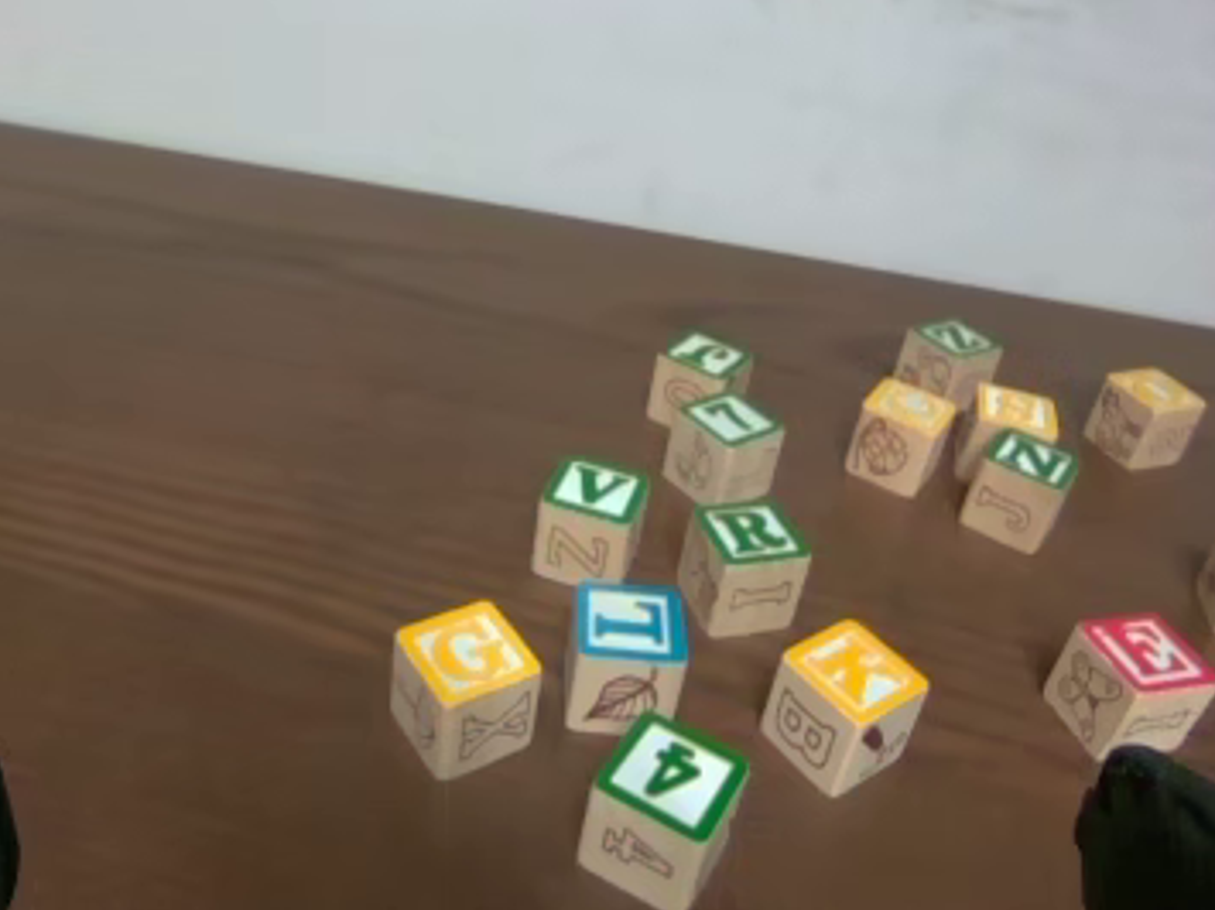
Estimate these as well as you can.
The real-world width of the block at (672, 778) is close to 3 cm.
